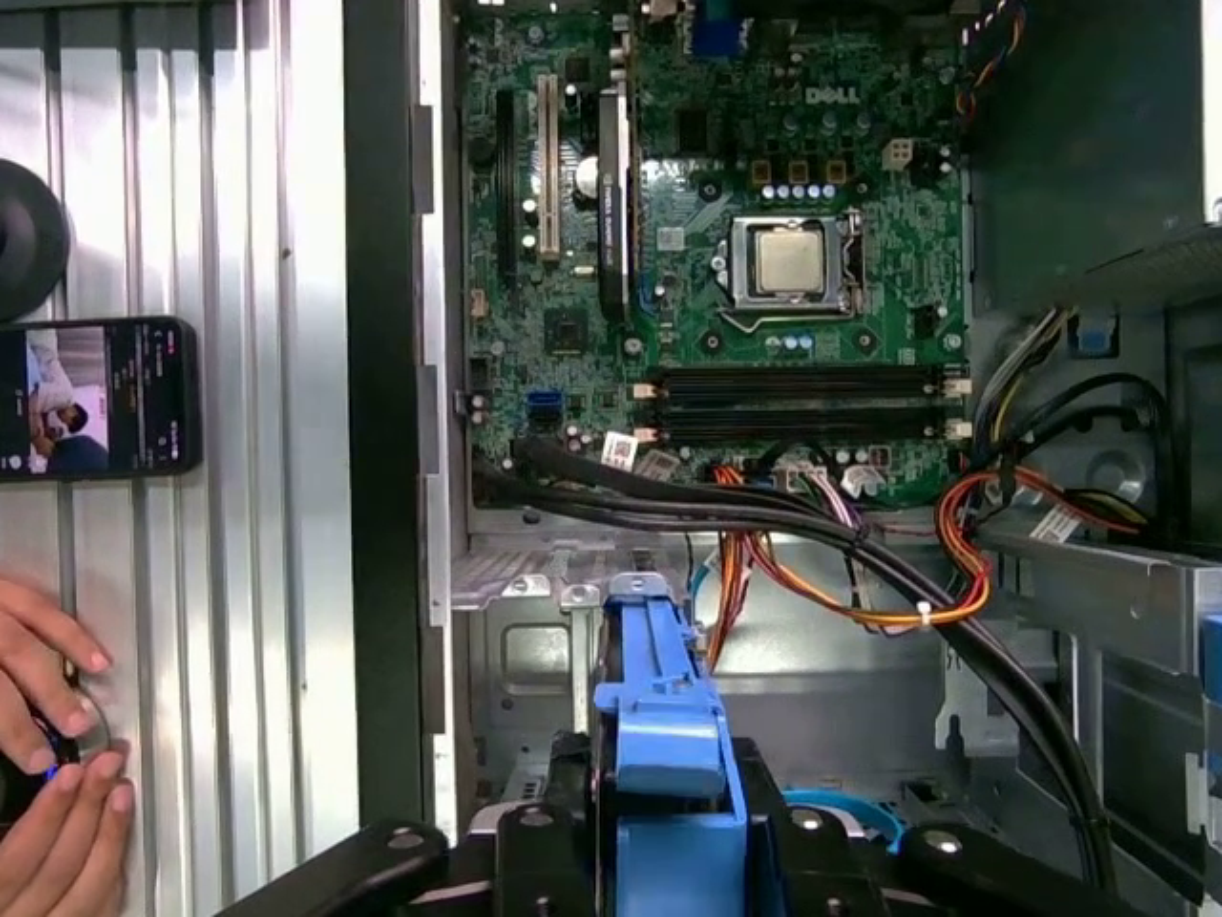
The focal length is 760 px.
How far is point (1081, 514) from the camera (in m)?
0.323
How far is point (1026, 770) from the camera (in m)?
0.324
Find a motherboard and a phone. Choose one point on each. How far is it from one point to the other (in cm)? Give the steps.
Motherboard: at (715, 205), depth ≈ 36.9 cm
Phone: at (100, 396), depth ≈ 37.5 cm
Gap in the image plane ≈ 32.1 cm
Depth gap = 37.5 - 36.9 = 0.6 cm
Total distance = sqrt(gap in the image plane^2 + depth gap^2) = sqrt(32.1^2 + 0.6^2) = 32.1 cm
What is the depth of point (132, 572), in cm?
39.0
